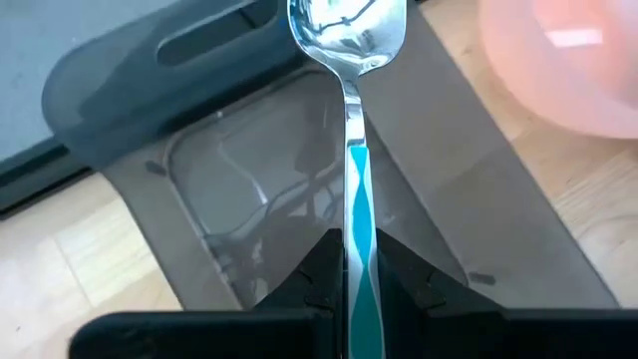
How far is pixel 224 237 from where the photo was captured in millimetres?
180

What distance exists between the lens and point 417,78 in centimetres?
21.0

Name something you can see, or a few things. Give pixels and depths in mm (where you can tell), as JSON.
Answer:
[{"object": "grey tray", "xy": [150, 90]}, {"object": "spoon", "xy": [351, 130], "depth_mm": 102}]

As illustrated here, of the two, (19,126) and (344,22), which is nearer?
(344,22)

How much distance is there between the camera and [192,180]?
0.184m

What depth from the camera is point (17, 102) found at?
17.5 cm

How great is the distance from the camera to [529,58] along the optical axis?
8.63 inches

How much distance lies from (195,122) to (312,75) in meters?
0.076

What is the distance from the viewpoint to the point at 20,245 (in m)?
0.171

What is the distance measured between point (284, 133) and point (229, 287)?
0.306ft

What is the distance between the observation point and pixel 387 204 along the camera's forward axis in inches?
7.61

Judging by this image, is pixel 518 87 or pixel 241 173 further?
pixel 518 87

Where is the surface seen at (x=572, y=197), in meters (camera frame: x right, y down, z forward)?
(0.162, 0.010, 0.206)

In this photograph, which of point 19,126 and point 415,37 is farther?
point 415,37

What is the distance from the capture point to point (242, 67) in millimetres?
174

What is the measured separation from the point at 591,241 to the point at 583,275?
0.073ft

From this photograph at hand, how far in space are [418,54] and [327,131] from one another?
83mm

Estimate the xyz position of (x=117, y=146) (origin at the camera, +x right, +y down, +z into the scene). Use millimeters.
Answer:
(-112, -20, 176)
